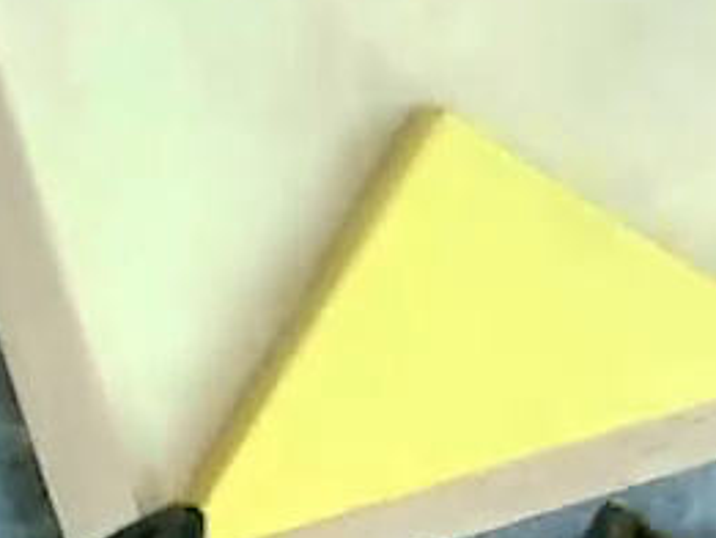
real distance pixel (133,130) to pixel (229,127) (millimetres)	12
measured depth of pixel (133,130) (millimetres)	155
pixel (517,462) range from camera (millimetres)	168
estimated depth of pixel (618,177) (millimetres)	170
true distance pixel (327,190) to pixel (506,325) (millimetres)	29
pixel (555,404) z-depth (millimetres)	168
